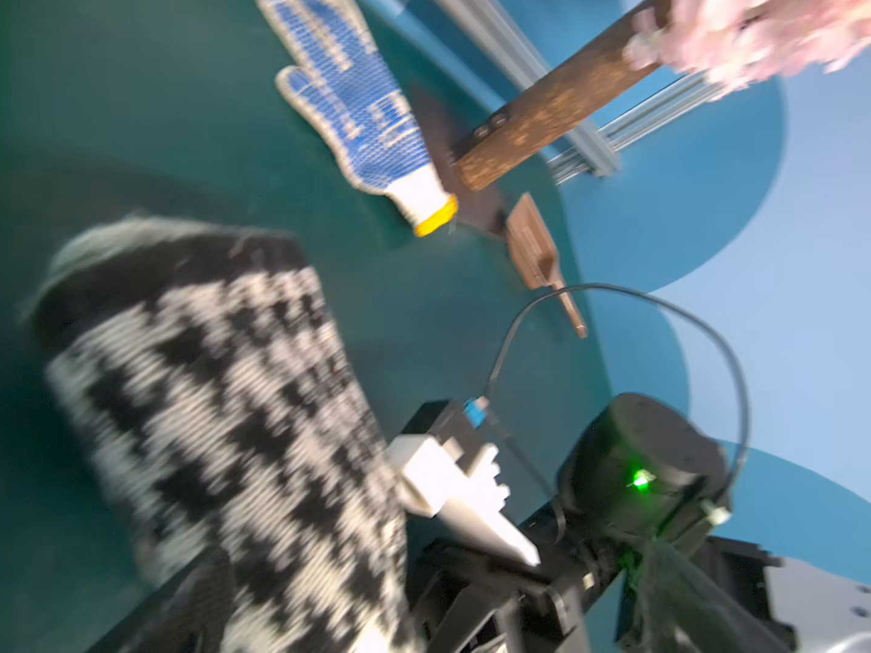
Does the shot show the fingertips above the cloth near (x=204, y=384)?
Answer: No.
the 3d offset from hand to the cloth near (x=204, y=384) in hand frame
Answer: You'd move 62 mm left, 22 mm up and 28 mm forward.
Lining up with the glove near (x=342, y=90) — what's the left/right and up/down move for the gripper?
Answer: 70 mm left and 88 mm up, then it's aligned.
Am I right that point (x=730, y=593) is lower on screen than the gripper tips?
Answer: Yes.
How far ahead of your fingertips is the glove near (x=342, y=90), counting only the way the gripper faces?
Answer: About 281 mm along the axis.
